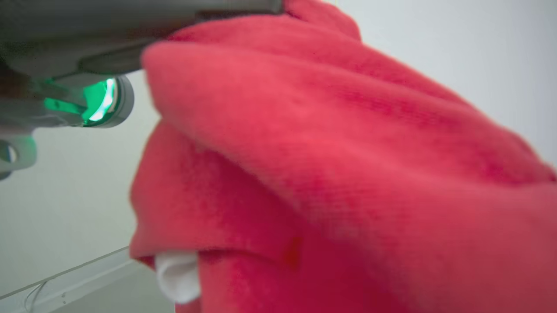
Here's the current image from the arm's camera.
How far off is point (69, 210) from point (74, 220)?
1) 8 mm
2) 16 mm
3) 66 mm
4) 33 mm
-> 4
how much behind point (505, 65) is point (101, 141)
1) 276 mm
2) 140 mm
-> 2
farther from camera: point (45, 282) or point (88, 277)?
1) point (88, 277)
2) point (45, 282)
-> 1
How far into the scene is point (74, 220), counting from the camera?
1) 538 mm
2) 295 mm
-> 1
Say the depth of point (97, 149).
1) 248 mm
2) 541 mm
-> 2
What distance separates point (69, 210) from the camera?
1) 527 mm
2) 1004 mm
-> 1
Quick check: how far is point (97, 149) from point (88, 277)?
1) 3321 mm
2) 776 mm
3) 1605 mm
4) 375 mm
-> 4
